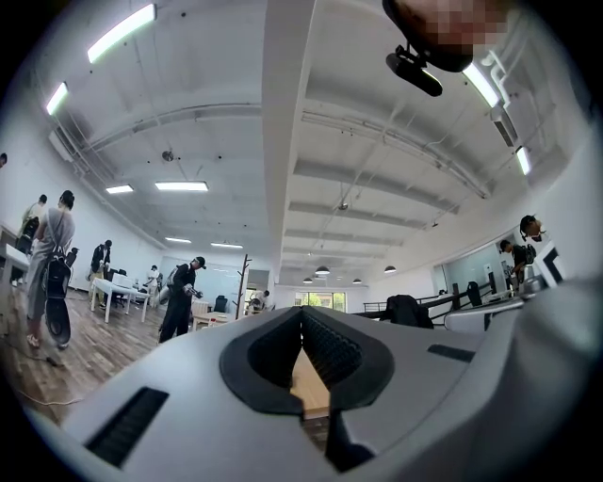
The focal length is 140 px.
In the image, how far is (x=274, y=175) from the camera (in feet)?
3.977

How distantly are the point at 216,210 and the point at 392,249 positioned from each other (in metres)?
8.281

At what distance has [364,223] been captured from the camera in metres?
5.086

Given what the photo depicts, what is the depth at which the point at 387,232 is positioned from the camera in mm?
5616

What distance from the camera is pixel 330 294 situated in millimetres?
6999

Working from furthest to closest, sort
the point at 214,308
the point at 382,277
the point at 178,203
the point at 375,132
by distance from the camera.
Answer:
the point at 382,277, the point at 214,308, the point at 178,203, the point at 375,132

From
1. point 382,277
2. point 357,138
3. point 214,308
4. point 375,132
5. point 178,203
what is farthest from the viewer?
point 382,277

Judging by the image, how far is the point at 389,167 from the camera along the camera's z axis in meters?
2.754

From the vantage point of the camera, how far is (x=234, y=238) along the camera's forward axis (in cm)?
630.0

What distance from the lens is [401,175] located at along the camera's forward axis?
2.902 m

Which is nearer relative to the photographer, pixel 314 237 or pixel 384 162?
pixel 384 162

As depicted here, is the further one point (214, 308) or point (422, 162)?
point (214, 308)

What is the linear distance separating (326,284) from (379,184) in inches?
216.13

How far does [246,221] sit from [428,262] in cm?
785.3

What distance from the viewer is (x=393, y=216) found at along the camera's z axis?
4.655 meters

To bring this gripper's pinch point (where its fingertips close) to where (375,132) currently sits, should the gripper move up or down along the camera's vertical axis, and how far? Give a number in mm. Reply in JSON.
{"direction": "up", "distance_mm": 1776}

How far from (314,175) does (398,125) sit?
186.3cm

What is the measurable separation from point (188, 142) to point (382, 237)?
7580 mm

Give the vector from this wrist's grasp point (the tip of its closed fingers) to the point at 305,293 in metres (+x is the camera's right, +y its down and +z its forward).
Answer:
(0.230, 2.702, 6.756)

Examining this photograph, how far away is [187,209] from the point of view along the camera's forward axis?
445.6 centimetres

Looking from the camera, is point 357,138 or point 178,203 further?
point 178,203

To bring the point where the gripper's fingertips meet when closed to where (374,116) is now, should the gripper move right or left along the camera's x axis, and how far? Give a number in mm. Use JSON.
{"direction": "right", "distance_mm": 1120}

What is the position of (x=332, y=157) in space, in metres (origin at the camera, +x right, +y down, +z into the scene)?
(0.657, -1.714, 2.729)

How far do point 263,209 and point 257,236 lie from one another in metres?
2.133

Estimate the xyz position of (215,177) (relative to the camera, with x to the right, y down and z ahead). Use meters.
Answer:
(-2.228, -1.596, 3.206)

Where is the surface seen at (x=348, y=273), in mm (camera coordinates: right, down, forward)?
(2811, 2088, 8112)

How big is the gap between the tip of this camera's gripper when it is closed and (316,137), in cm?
297.3
